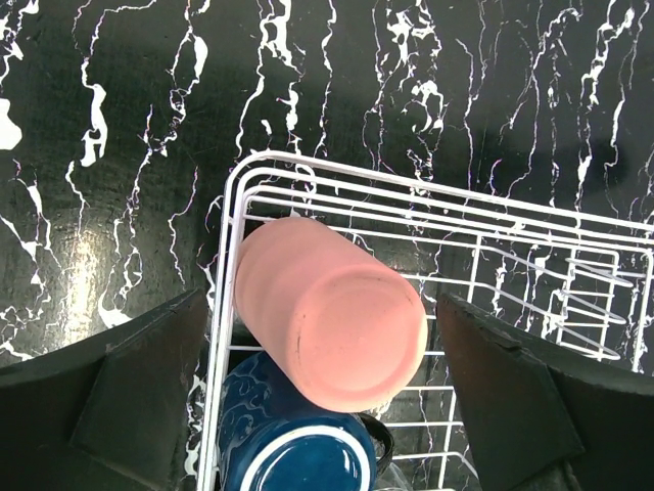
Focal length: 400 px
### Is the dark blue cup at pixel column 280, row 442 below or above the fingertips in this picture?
below

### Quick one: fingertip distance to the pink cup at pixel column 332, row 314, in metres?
about 0.006m

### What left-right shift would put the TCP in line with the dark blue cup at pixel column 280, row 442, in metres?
left by 0.022m

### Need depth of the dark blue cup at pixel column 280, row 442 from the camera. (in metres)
about 0.195m

